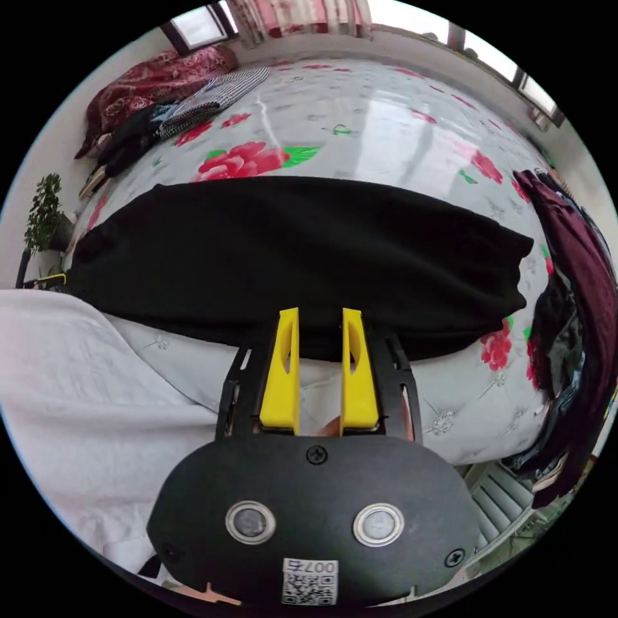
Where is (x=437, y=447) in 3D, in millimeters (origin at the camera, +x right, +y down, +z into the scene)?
(154, 159, 149)

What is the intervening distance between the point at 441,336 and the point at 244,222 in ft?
0.869

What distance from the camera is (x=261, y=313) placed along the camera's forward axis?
182 mm

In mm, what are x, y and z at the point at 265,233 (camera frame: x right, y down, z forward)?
(-52, -95, 192)

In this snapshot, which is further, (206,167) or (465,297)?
(206,167)

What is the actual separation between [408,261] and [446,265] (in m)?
0.054

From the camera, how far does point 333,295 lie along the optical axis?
0.179 m

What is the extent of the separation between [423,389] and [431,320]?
7.5cm

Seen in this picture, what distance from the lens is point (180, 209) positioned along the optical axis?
21.2 cm

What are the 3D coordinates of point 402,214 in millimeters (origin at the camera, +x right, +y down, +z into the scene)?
(109, -119, 176)

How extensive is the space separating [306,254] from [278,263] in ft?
0.103

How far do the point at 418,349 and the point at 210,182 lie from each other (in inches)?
14.39

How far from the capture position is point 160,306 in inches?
7.67

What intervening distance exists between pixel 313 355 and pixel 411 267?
13.8 centimetres

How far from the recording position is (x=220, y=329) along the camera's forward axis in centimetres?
18.8

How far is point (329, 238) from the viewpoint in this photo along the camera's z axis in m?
0.180

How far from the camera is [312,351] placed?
176 mm

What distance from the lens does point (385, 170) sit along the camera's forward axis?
19.9 centimetres

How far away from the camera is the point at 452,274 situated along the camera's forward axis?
16.8 centimetres

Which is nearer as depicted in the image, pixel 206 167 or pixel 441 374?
pixel 441 374
